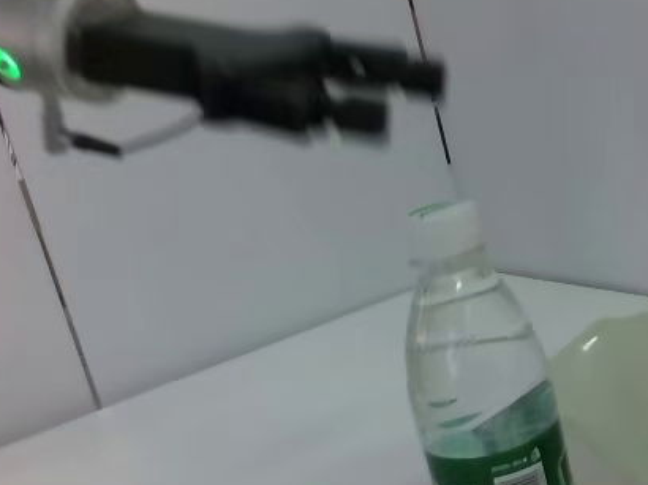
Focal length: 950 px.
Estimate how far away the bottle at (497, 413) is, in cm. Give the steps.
Physical size ≈ 5.8 cm
Edge pixels: (418, 433), (555, 399)
Size in the image = √((555 - 418)² + (433 - 399)²) = 141 px
Depth = focal length · physical size / size in the image = 950 · 5.8 / 141 = 39.1 cm
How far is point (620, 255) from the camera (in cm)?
81.9
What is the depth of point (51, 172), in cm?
81.8
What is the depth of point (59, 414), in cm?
83.8
